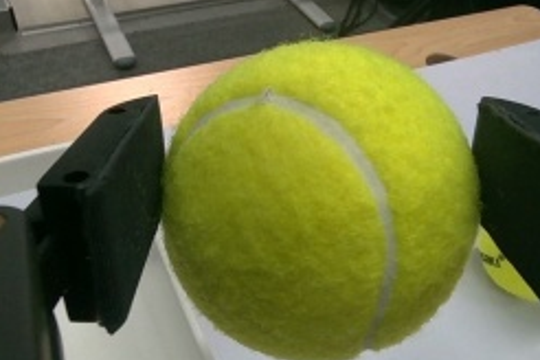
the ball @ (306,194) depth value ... 83 mm
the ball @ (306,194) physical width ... 67 mm
